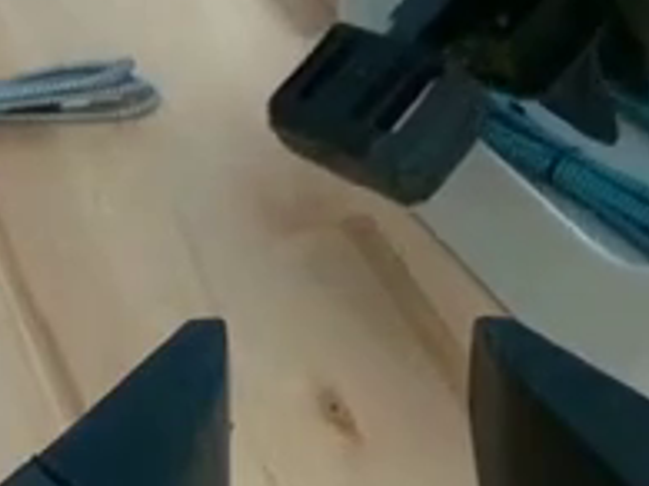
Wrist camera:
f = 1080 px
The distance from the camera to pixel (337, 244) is 37 cm.
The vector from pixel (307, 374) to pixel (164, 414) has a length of 25 cm.
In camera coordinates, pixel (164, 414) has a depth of 8 cm.
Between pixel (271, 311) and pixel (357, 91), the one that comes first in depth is pixel (357, 91).
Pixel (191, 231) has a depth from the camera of 37 cm.
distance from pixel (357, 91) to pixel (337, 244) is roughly 11 cm
